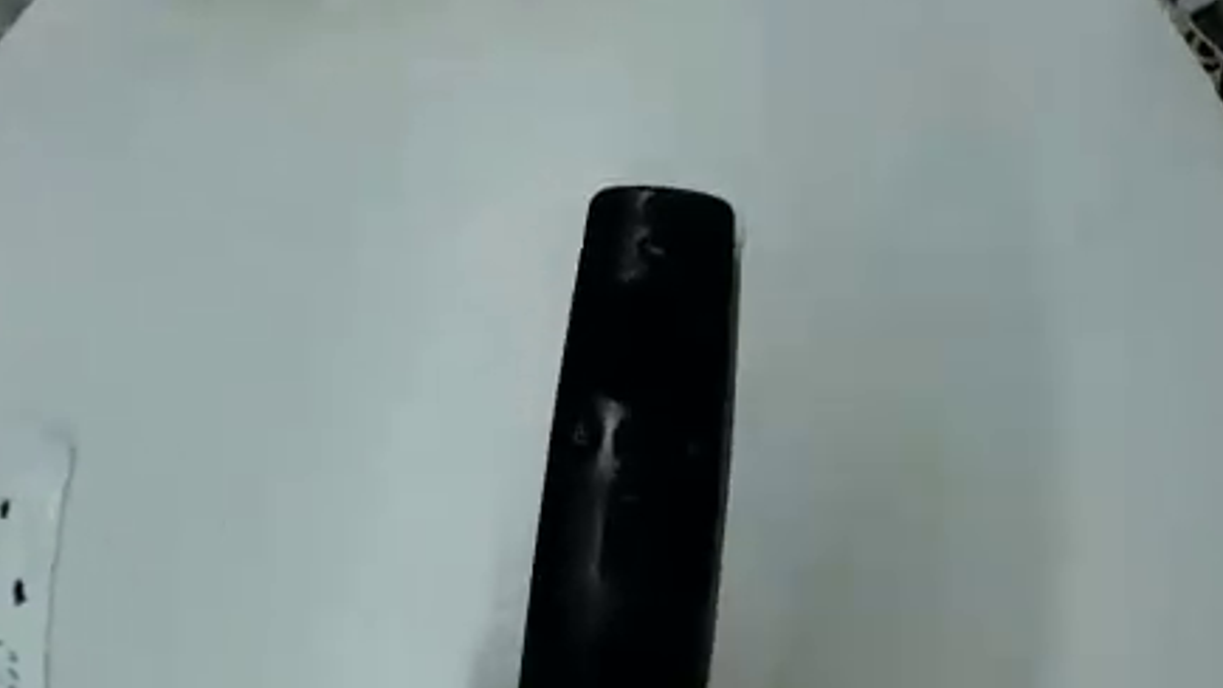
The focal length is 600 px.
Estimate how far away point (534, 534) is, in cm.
14.4
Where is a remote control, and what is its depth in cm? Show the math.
Pixel: (629, 503)
Opposite edges: (543, 502), (722, 523)
Size in the image = √((722 − 543)² + (523 − 502)²) = 180 px
Physical size ≈ 3.8 cm
Depth = focal length × physical size ÷ size in the image = 600 × 3.8 ÷ 180 = 12.7 cm
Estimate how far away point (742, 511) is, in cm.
14.5
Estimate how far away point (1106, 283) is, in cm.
16.1
